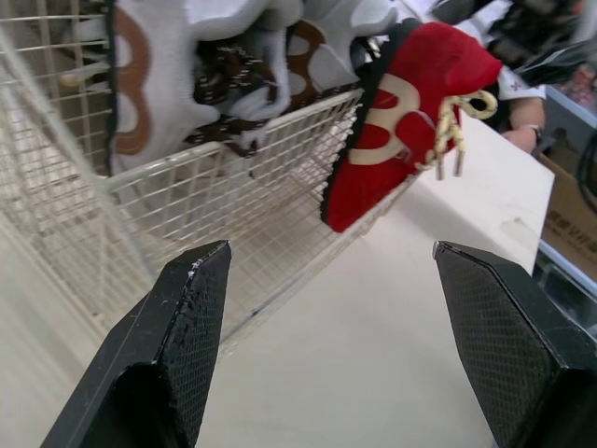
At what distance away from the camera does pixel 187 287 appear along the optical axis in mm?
70

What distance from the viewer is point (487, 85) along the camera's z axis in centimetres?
21.6

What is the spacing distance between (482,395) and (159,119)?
137 millimetres

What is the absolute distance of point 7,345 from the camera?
21.0 centimetres

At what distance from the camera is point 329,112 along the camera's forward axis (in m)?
0.246

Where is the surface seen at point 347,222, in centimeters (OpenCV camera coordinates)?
(3.8, 0.1, 29.8)

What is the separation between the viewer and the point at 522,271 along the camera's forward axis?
0.074 meters

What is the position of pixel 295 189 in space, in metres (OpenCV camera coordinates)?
(-0.006, -0.033, 0.384)

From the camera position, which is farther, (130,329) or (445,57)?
(445,57)

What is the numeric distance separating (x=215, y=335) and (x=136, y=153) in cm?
10.4

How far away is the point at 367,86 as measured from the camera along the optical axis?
241mm

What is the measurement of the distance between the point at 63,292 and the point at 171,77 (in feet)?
0.596

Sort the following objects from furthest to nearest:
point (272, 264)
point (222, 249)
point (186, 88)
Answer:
point (272, 264)
point (186, 88)
point (222, 249)

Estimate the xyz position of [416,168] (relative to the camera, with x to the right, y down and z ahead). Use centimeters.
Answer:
(8.0, -3.6, 25.5)

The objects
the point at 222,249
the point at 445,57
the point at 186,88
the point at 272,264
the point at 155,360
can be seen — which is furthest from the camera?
the point at 272,264

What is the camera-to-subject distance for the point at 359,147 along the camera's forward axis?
0.854 feet

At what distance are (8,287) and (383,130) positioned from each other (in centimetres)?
26.3

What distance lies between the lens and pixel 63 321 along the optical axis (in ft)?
0.749

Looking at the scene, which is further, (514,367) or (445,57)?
(445,57)

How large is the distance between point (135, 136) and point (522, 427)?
0.514 feet

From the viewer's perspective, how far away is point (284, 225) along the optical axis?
34.7cm

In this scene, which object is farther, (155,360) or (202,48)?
(202,48)

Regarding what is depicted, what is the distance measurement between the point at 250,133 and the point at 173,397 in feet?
0.404
